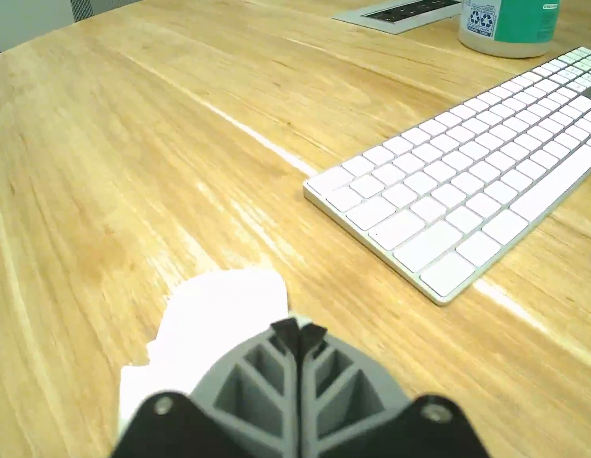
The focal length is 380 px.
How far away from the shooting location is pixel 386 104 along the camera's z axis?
1.084ft

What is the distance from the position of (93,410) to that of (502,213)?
9.27 inches

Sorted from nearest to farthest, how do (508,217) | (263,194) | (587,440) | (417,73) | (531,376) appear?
(587,440) < (531,376) < (508,217) < (263,194) < (417,73)

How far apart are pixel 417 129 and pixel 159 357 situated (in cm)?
23.1

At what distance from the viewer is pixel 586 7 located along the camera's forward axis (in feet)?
1.88

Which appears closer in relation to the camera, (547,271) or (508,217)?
(547,271)

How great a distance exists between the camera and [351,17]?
52.8 cm

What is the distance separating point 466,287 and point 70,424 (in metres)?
0.19

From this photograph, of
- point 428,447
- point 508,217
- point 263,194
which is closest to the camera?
point 428,447

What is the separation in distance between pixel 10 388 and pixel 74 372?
0.04 metres

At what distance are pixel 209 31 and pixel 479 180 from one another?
1.500 feet

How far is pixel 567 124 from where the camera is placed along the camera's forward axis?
0.920ft

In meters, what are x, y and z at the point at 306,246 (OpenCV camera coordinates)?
(0.006, 0.010, 0.216)

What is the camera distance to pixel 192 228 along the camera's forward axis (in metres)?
0.23

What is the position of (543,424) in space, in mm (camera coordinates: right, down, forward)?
(99, 78, 136)

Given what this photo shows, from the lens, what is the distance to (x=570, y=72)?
1.134ft

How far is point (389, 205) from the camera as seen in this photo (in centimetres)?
22.5

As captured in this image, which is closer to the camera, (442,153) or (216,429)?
(216,429)

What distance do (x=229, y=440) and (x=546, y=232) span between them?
21.5 centimetres

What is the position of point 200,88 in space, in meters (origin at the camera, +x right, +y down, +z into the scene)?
(-0.098, -0.145, 0.385)

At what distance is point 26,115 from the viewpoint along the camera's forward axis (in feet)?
1.26

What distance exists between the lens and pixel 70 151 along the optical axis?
0.32 m
